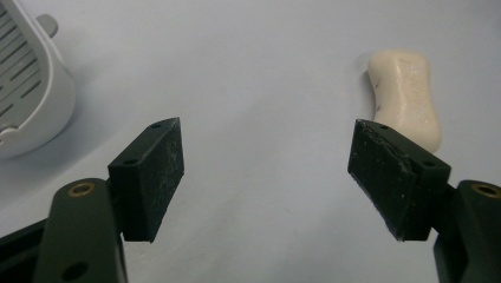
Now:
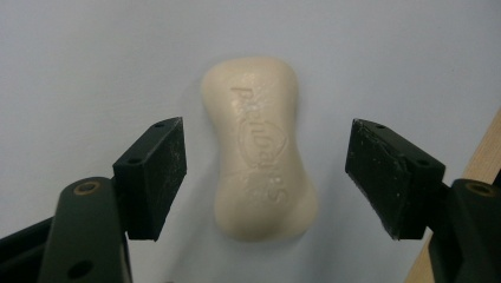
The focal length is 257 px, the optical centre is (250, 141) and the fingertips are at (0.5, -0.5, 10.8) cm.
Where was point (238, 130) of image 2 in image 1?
[402, 81]
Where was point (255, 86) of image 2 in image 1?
[413, 61]
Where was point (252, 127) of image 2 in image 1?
[410, 81]
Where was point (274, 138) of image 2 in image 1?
[423, 90]
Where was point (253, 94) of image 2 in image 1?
[411, 65]
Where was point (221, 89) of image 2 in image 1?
[391, 58]
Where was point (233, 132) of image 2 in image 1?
[398, 81]
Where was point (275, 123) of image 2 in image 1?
[424, 82]
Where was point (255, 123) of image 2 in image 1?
[412, 79]
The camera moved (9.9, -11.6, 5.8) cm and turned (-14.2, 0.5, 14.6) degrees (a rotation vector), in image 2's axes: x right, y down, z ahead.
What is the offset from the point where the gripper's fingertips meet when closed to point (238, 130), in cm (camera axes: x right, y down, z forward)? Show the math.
Match in image 1: (402, 81)
Lens distortion: small
With the camera's turn undone = (402, 81) rotated by (14.2, -0.5, -14.6) degrees = (386, -33)
Disparity in y = -33 - 130 = -163 px
Pixels from centre = -33 - 141 = -174 px
Depth = (focal length × move down - pixels from centre × move ahead) / disparity = (257 × (-11.6) - (-174) × 5.8) / (-163) = (-2981.2 - (-1009.2)) / (-163) = -1972 / (-163) = 12.1 cm
Right of the camera = (x - centre x) × depth / focal length = (238 - 250) × 12.1 / 257 = -0.6 cm
Down from the camera = (y - centre y) × depth / focal length = (130 - 141) × 12.1 / 257 = -0.5 cm
Offset = (right, down, depth) - fingertips = (-0.6, -0.5, 12.1) - (0.5, -0.5, 10.8) = (-1.1, 0.0, 1.3) cm
Between the fingers? maybe
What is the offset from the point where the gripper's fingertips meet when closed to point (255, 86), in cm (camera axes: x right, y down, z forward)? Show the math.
Match in image 1: (413, 61)
Lens distortion: small
With the camera's turn undone = (413, 61) rotated by (14.2, -0.5, -14.6) degrees = (395, -61)
Disparity in y = -61 - 86 = -147 px
Pixels from centre = -61 - 141 = -202 px
Depth = (focal length × move down - pixels from centre × move ahead) / disparity = (257 × (-11.6) - (-202) × 5.8) / (-147) = (-2981.2 - (-1171.6)) / (-147) = -1809.6 / (-147) = 12.3 cm
Right of the camera = (x - centre x) × depth / focal length = (255 - 250) × 12.3 / 257 = 0.2 cm
Down from the camera = (y - centre y) × depth / focal length = (86 - 141) × 12.3 / 257 = -2.6 cm
Offset = (right, down, depth) - fingertips = (0.2, -2.6, 12.3) - (0.5, -0.5, 10.8) = (-0.3, -2.1, 1.5) cm
Between the fingers? no
